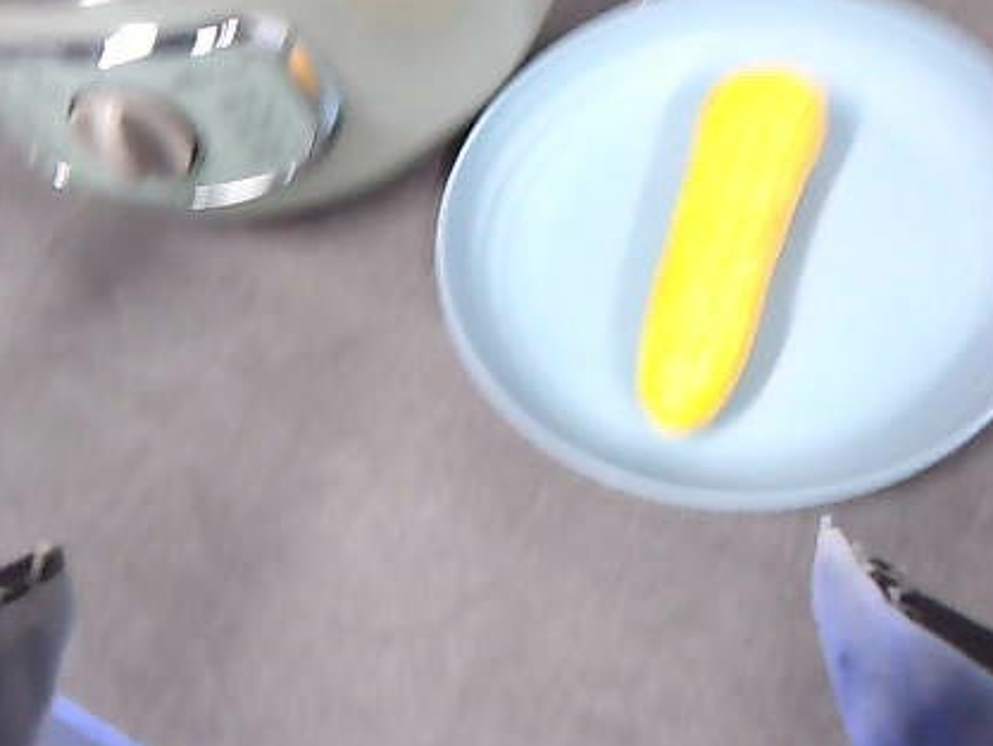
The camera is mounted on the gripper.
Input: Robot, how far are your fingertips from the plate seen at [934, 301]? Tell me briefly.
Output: Distance from the fingertips to the plate: 27.3 centimeters.
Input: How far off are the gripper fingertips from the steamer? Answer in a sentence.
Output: Measured at the fingertips, my distance to the steamer is 23.4 centimeters.
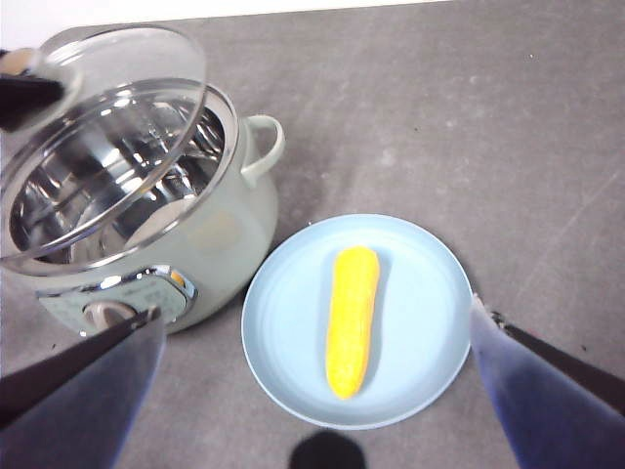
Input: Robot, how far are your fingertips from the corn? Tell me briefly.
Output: Distance from the fingertips to the corn: 23.4 centimeters.
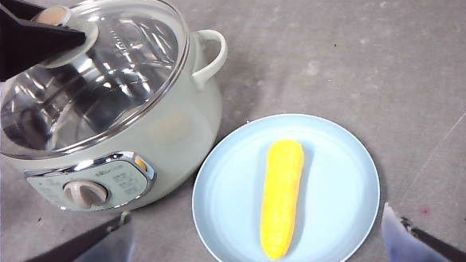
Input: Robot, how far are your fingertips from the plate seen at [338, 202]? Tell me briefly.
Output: Distance from the fingertips to the plate: 26.9 centimeters.
